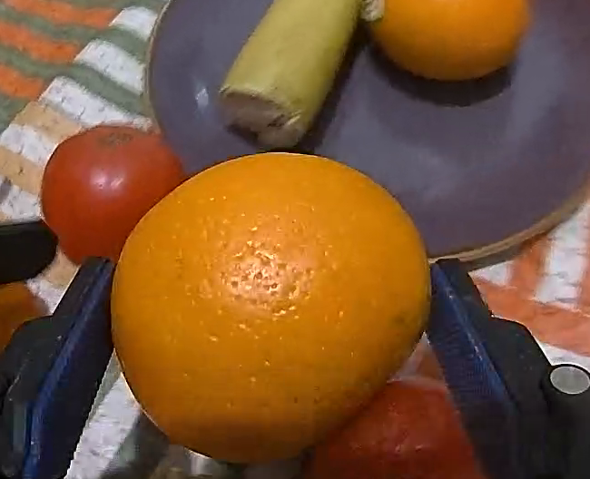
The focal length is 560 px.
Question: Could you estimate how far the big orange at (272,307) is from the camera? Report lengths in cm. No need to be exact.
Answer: 9

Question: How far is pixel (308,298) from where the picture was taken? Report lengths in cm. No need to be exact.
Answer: 9

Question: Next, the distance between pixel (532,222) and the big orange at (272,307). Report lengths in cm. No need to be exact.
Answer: 11

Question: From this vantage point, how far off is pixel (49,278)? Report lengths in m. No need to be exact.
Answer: 0.18

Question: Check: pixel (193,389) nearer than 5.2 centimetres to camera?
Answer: no

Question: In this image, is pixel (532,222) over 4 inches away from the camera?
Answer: yes

